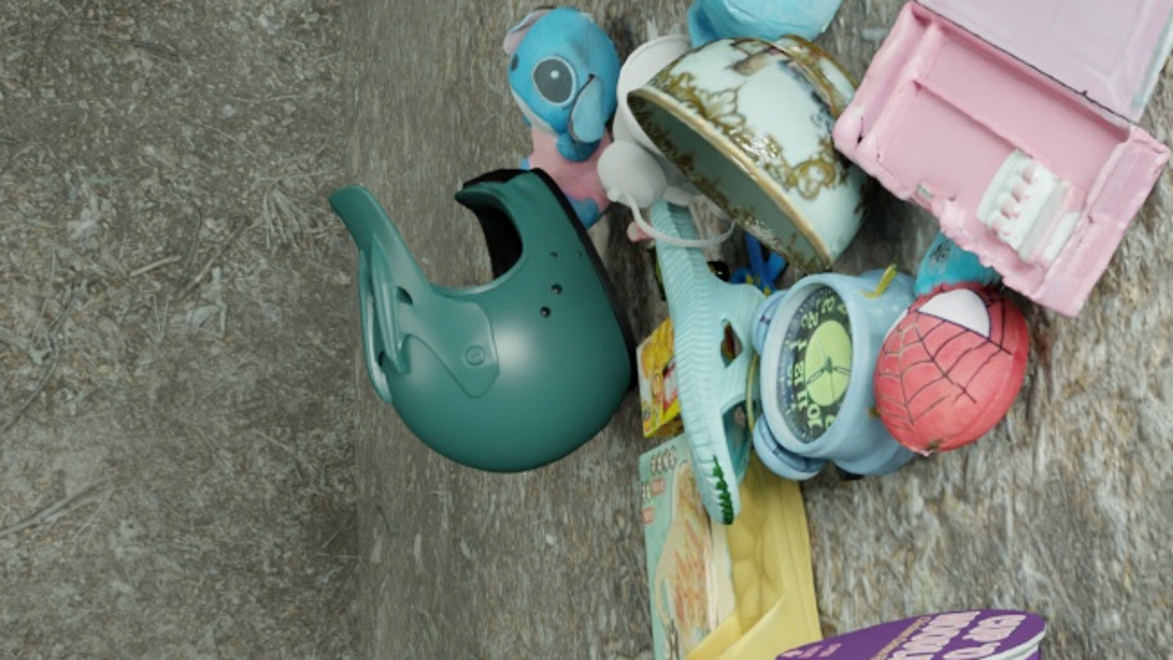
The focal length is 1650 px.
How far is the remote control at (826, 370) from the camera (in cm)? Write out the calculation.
Edges: (827, 287), (817, 436)
Physical size across the view ≈ 9.2 cm
Size in the image = √((827 − 817)² + (436 − 287)²) = 149 px
Depth = focal length × physical size ÷ size in the image = 1650 × 9.2 ÷ 149 = 101.9 cm
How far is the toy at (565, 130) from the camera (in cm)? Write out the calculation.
Edges: (558, 6), (586, 228)
Physical size across the view ≈ 19.5 cm
Size in the image = √((586 − 558)² + (228 − 6)²) = 224 px
Depth = focal length × physical size ÷ size in the image = 1650 × 19.5 ÷ 224 = 143.6 cm
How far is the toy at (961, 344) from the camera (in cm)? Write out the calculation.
Edges: (995, 275), (912, 451)
Physical size across the view ≈ 9.8 cm
Size in the image = √((995 − 912)² + (451 − 275)²) = 195 px
Depth = focal length × physical size ÷ size in the image = 1650 × 9.8 ÷ 195 = 82.9 cm
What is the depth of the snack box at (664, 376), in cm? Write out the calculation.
Edges: (726, 333), (649, 440)
Physical size across the view ≈ 10.0 cm
Size in the image = √((726 − 649)² + (440 − 333)²) = 132 px
Depth = focal length × physical size ÷ size in the image = 1650 × 10.0 ÷ 132 = 125.0 cm
